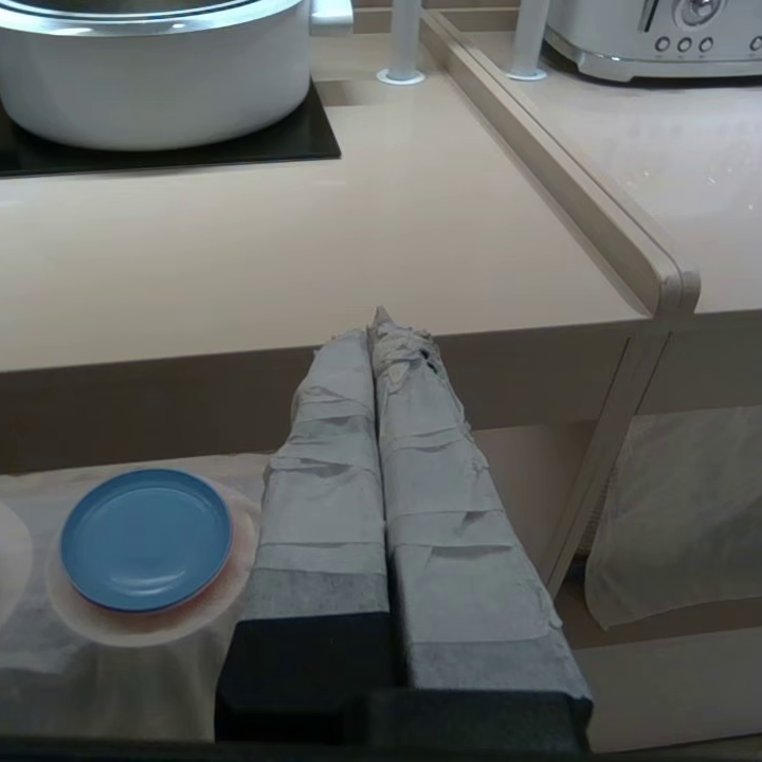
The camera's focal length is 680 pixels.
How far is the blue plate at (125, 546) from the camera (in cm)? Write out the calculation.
Physical span ≈ 18.7 cm
Opposite edges: (64, 567), (228, 513)
Span in pixels = sqrt((228 - 64)^2 + (567 - 513)^2) = 173 px
Distance = focal length * physical span / span in pixels = 680 * 18.7 / 173 = 73.5 cm
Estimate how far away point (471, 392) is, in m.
0.452
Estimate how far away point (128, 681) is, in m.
0.695
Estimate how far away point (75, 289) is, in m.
0.455
